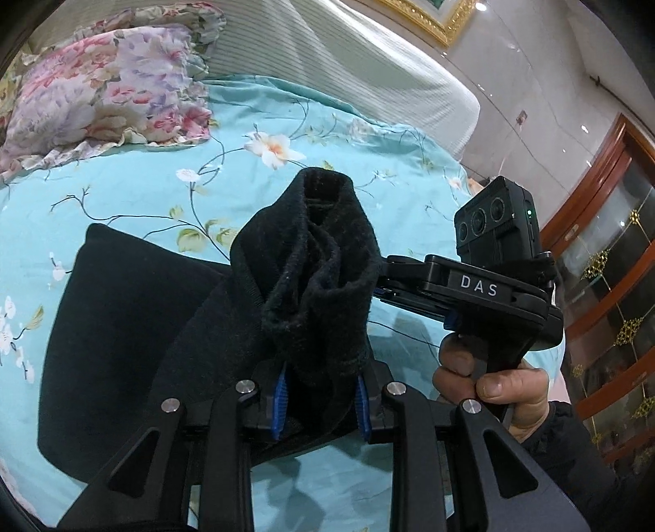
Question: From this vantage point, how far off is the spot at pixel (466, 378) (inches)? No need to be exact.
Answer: The camera is separated from the spot at pixel (466, 378) by 5 in.

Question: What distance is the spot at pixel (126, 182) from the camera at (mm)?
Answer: The range from the camera to the spot at pixel (126, 182) is 221 mm.

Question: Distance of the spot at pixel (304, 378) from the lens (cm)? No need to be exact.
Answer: The distance from the camera to the spot at pixel (304, 378) is 9 cm.

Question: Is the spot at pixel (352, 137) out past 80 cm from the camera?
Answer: nope

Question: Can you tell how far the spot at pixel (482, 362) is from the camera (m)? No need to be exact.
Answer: The distance between the lens and the spot at pixel (482, 362) is 0.12 m.

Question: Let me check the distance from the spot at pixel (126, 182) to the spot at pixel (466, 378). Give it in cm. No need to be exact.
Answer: The segment joining the spot at pixel (126, 182) and the spot at pixel (466, 378) has a length of 38 cm.

